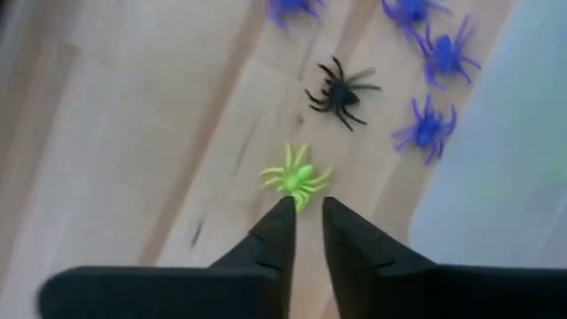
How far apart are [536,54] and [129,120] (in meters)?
0.20

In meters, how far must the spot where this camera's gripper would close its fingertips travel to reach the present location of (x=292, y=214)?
0.02

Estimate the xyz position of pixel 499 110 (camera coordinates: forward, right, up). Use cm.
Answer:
(14.4, 10.8, 2.6)

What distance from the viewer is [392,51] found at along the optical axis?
0.13 metres

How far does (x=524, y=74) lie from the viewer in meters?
0.14

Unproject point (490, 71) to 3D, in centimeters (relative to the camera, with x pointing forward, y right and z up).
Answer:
(14.0, 10.1, 4.5)

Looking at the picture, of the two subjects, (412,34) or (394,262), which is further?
(412,34)

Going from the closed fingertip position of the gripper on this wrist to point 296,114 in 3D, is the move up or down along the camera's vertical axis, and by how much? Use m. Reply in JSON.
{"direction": "up", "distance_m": 0.041}

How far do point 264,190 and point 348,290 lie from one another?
0.07 meters

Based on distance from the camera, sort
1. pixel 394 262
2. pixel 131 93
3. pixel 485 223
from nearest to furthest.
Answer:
1. pixel 394 262
2. pixel 131 93
3. pixel 485 223

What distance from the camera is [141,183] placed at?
13.0cm

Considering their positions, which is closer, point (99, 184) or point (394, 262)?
point (394, 262)

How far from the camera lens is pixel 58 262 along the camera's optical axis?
0.428ft

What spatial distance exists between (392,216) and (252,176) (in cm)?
7.4

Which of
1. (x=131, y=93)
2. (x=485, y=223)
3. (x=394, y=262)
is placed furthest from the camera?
(x=485, y=223)

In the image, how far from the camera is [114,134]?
0.12 m

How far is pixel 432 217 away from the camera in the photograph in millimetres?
148

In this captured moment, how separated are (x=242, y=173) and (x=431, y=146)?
3.72 inches

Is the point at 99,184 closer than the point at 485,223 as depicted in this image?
Yes

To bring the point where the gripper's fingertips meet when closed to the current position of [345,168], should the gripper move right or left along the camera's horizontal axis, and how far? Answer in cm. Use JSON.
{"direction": "right", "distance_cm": 1.9}

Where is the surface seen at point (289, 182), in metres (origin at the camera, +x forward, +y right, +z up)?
(0.136, 0.002, -0.010)

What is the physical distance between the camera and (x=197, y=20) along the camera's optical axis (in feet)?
0.40

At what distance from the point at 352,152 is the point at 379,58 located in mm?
46

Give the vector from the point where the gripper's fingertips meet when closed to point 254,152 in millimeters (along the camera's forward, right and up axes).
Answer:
(24, -24, 23)

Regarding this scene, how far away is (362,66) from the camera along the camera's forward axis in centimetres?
13.3

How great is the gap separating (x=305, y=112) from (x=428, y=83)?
0.06 m

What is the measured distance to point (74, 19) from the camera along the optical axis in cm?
11.7
